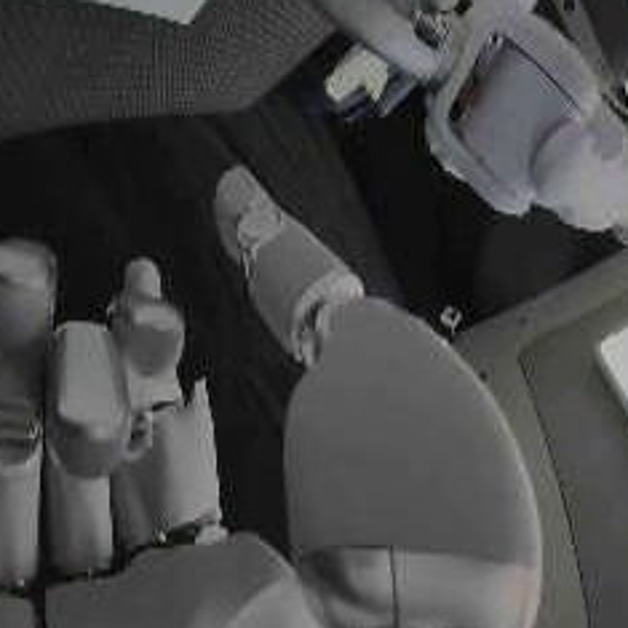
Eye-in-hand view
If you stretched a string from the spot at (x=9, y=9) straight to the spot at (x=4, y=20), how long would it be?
0.007 metres
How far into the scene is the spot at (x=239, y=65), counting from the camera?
0.487 metres
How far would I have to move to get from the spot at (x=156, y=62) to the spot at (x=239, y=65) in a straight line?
0.191 metres
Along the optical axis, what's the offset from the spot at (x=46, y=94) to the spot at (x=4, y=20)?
-0.093 metres
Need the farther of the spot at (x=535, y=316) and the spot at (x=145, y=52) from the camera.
the spot at (x=535, y=316)
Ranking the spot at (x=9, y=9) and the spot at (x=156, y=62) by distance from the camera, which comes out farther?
the spot at (x=156, y=62)
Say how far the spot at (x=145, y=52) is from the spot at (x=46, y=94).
0.107 metres
